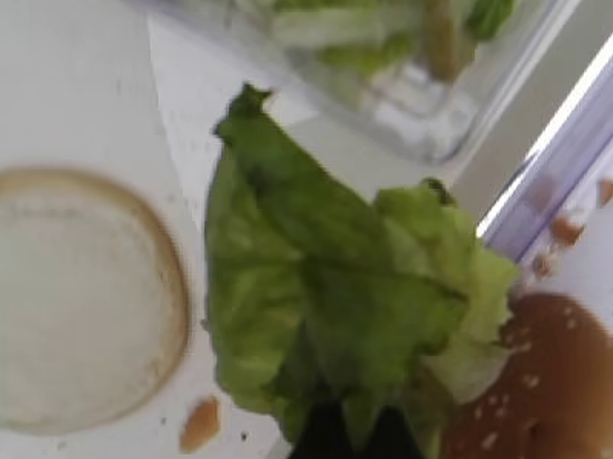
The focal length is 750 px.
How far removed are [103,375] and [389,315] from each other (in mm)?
172

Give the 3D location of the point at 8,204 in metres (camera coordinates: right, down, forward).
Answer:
(-0.089, -0.007, 0.234)

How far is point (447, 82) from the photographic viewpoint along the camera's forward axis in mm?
220

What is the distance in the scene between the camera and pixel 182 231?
24.4 centimetres

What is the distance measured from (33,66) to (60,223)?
0.048m

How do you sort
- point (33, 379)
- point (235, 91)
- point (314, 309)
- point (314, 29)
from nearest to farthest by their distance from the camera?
1. point (314, 309)
2. point (314, 29)
3. point (235, 91)
4. point (33, 379)

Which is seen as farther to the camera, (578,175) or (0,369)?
(0,369)

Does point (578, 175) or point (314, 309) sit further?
point (578, 175)

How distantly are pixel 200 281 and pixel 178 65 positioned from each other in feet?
0.224

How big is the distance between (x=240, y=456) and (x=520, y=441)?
0.404 feet

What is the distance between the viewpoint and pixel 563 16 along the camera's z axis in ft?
0.707

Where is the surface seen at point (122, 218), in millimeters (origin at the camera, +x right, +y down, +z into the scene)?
(-56, -3, 232)

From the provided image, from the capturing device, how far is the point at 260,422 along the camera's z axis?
0.260 metres

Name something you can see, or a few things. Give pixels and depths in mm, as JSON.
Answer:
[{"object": "ruffled light-green lettuce leaf", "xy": [340, 300], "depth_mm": 109}]

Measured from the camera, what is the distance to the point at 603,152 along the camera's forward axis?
0.735ft

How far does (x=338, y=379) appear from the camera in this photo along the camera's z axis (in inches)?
4.31

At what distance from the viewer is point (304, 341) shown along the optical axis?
0.370ft

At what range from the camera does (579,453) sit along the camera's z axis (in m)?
0.161
